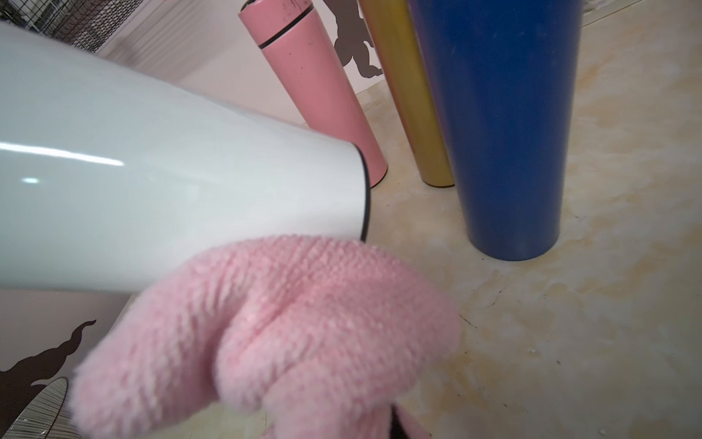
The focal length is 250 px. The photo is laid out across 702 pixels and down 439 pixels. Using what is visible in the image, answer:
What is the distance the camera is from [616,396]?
13.2 centimetres

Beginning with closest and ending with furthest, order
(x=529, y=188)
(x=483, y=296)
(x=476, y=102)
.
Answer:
(x=476, y=102)
(x=529, y=188)
(x=483, y=296)

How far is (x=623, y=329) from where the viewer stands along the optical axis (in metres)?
0.145

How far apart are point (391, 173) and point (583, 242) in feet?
0.667

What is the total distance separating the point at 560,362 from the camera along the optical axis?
150 millimetres

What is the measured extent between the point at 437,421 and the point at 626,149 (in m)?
0.252

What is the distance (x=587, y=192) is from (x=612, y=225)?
0.032 m

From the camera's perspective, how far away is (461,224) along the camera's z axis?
0.239 metres

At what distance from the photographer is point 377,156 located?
0.313 m

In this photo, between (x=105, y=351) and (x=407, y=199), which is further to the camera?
(x=407, y=199)

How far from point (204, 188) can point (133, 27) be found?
2.346 ft

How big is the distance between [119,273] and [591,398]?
0.223m

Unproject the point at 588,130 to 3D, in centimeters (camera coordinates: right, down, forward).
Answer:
(23.4, -7.1, 23.2)

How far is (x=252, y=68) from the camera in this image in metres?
0.570

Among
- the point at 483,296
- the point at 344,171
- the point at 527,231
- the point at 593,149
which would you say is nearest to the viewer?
the point at 344,171

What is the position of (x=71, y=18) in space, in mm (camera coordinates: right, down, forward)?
(-537, -355, 485)

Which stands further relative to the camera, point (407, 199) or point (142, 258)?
point (407, 199)

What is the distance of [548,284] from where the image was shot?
0.176m

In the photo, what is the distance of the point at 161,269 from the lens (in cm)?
6.2

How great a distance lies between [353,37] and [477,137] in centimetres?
50.6

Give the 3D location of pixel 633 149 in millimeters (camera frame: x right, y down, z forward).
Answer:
(240, -47, 202)

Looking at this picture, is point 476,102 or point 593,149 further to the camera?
point 593,149

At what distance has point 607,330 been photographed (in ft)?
0.487
